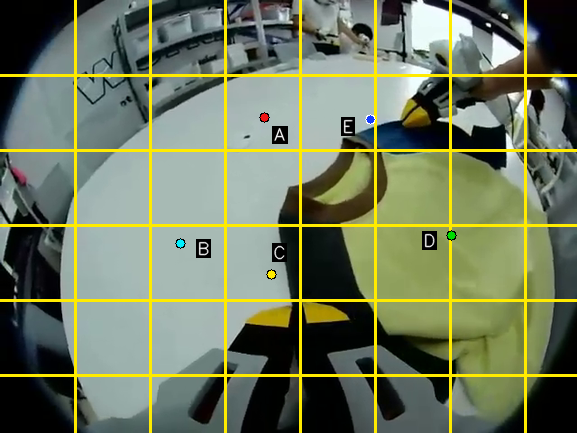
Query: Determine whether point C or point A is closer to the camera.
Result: Point C
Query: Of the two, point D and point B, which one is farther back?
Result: Point B
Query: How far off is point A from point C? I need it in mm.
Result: About 296 mm
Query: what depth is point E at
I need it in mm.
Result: About 285 mm
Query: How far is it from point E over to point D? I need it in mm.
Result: About 242 mm
